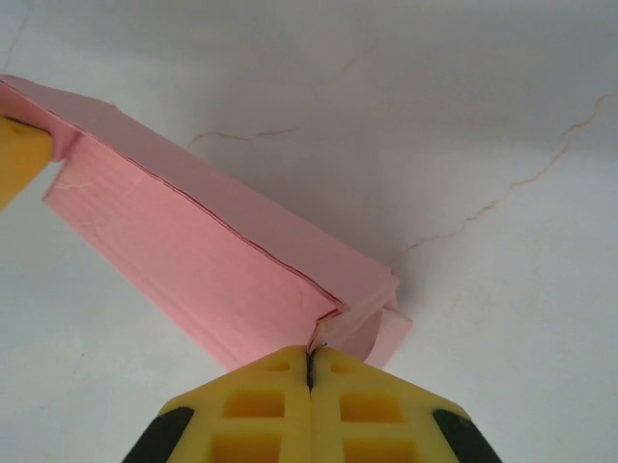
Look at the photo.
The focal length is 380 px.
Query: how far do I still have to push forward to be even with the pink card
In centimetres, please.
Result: 2.9
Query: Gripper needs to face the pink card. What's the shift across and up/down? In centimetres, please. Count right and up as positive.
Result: (-1.8, 0.6)
